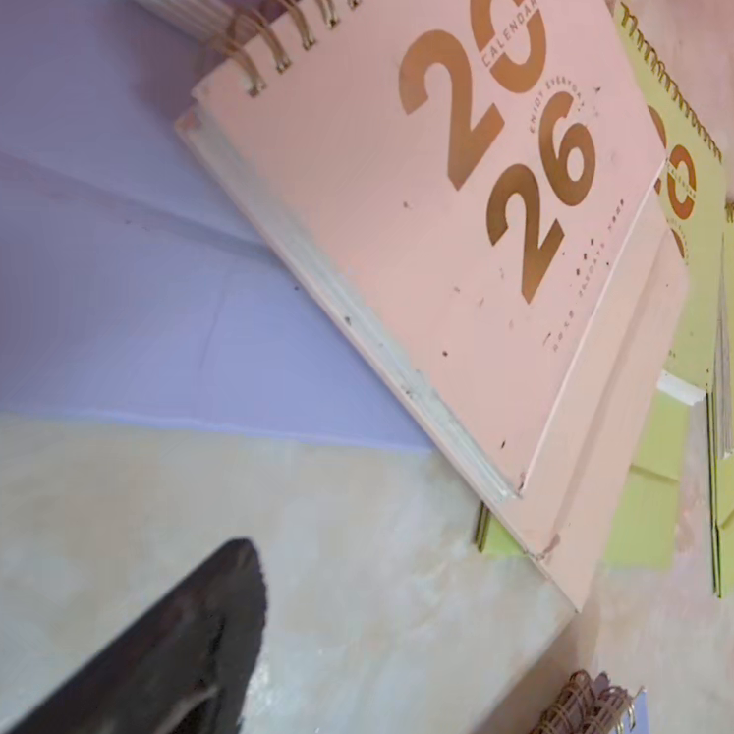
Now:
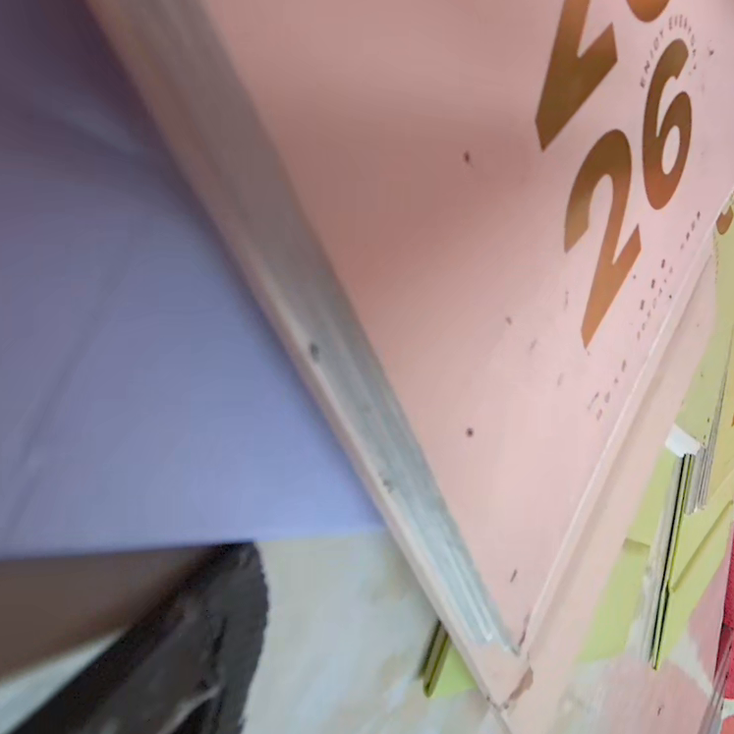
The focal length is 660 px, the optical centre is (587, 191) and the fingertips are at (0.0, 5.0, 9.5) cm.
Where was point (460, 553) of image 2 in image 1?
[460, 428]
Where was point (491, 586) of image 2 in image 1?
[488, 451]
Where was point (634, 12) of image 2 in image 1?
[510, 90]
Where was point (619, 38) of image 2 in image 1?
[502, 109]
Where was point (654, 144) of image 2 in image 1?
[556, 164]
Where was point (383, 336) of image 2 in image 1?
[381, 307]
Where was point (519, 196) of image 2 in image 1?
[446, 219]
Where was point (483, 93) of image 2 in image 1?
[407, 170]
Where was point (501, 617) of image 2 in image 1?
[504, 474]
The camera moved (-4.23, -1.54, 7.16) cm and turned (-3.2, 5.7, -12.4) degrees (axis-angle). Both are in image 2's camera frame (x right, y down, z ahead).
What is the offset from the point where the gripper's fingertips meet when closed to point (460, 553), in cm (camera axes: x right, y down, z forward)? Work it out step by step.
Same point in image 1: (460, 428)
Lens distortion: small
Corrected for the turn = (460, 428) rotated by (3.2, -5.7, 12.4) degrees = (349, 353)
Shift in y = 353 - 553 = -200 px
Pixels from centre = 353 - 191 = 162 px
Depth = (focal length × move down - pixels from centre × move ahead) / shift = (660 × (-1.54) - 162 × 7.16) / (-200) = (-1016.4 - 1159.92) / (-200) = -2176.32 / (-200) = 10.9 cm
Right of the camera ≈ -2.1 cm
Down from the camera ≈ 5.6 cm
From the fingertips = (right, down, depth) - fingertips = (-2.1, 5.6, 10.9) - (0.0, 5.0, 9.5) = (-2.1, 0.6, 1.4) cm
Would closing now pinch that exact spot? maybe
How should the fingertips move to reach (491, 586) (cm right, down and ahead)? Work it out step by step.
Same point in image 1: (488, 451)
Lens distortion: small
Corrected for the turn = (488, 451) rotated by (3.2, -5.7, 12.4) degrees = (372, 381)
Shift in y = 381 - 586 = -205 px
Pixels from centre = 381 - 191 = 190 px
Depth = (focal length × move down - pixels from centre × move ahead) / shift = (660 × (-1.54) - 190 × 7.16) / (-205) = (-1016.4 - 1360.4) / (-205) = -2376.8 / (-205) = 11.6 cm
Right of the camera ≈ -1.7 cm
Down from the camera ≈ 6.5 cm
From the fingertips = (right, down, depth) - fingertips = (-1.7, 6.5, 11.6) - (0.0, 5.0, 9.5) = (-1.7, 1.5, 2.1) cm
Would closing now pinch that exact spot? no
